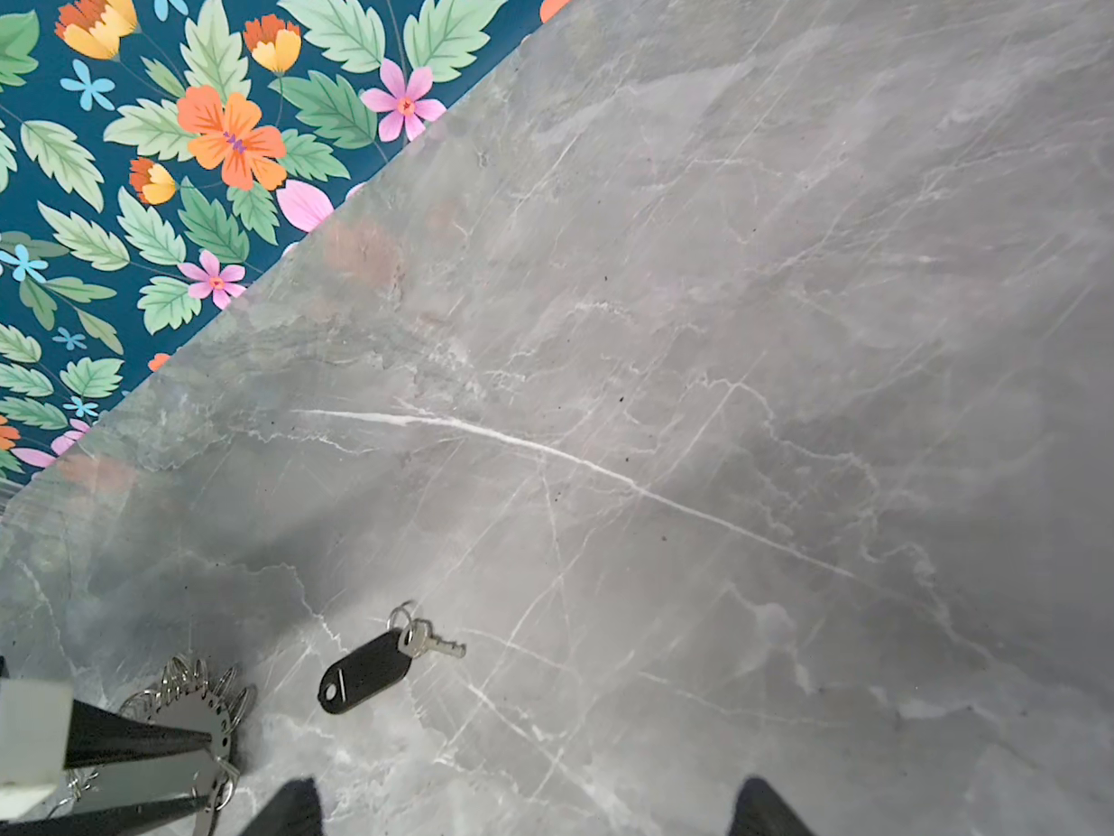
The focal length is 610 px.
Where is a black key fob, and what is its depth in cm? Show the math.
Location: (372, 666)
Edge pixels: (318, 699), (401, 651)
Apparent span = √((401 − 318)² + (699 − 651)²) = 96 px
Actual span ≈ 4.5 cm
Distance = focal length × actual span ÷ apparent span = 610 × 4.5 ÷ 96 = 28.6 cm
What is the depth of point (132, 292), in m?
0.57
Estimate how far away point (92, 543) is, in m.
0.53
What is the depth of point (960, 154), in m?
0.20
